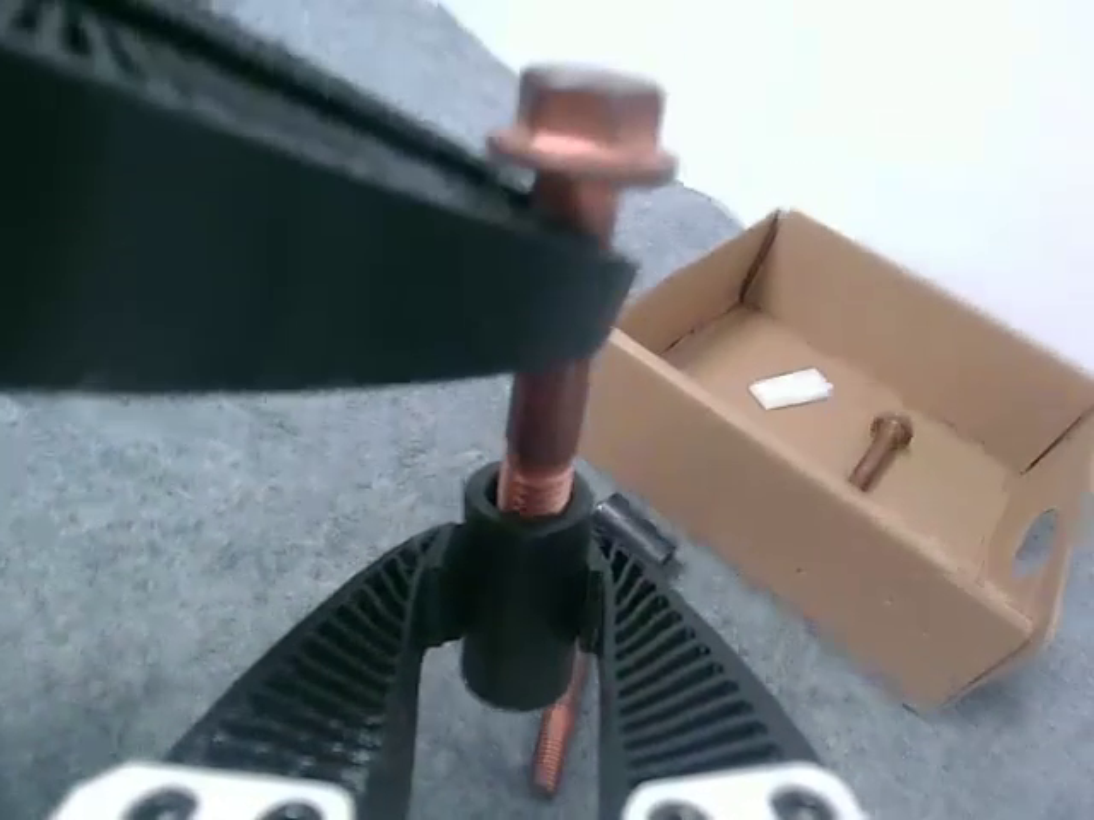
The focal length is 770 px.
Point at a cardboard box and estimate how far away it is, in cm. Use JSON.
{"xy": [910, 571], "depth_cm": 27.5}
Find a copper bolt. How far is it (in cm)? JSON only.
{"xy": [891, 431], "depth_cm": 39.6}
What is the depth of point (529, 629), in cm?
12.0
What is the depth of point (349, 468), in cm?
31.5
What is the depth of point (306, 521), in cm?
29.4
